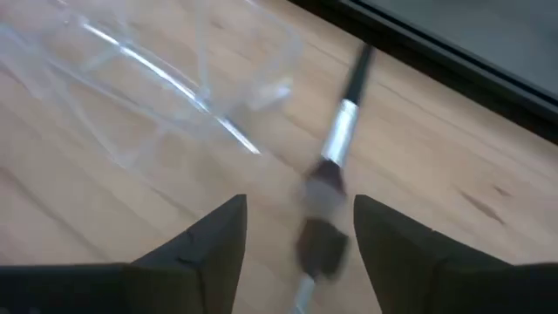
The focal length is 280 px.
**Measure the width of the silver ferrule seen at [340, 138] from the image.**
about 0.015 meters

